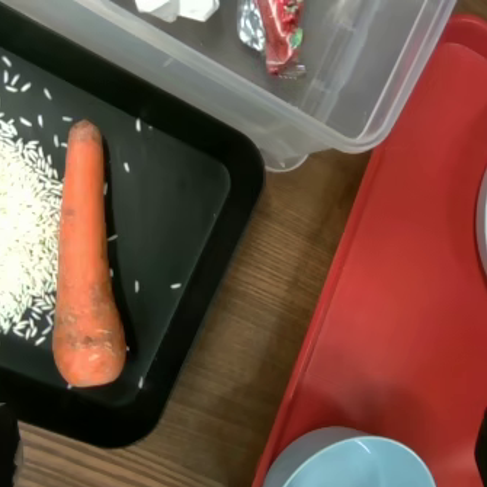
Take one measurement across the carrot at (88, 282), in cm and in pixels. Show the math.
True size ≈ 14.5 cm
Opposite edges: (88, 122), (88, 385)
Apparent size = 385 - 122 = 263 px
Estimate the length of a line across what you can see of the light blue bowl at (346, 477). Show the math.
True size ≈ 10.4 cm
Opposite edges: (268, 475), (431, 475)
Apparent size = 431 - 268 = 163 px
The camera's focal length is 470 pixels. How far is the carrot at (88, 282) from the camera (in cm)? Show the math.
Depth = focal length · true size / apparent size = 470 · 14.5 / 263 = 25.9 cm
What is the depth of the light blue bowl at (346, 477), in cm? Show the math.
Depth = focal length · true size / apparent size = 470 · 10.4 / 163 = 30.0 cm
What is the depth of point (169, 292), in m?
0.293
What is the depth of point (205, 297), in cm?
27.8
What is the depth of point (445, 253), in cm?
34.8
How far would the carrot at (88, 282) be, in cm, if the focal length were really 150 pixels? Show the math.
Depth = focal length · true size / apparent size = 150 · 14.5 / 263 = 8.3 cm
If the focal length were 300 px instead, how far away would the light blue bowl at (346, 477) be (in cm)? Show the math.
Depth = focal length · true size / apparent size = 300 · 10.4 / 163 = 19.1 cm
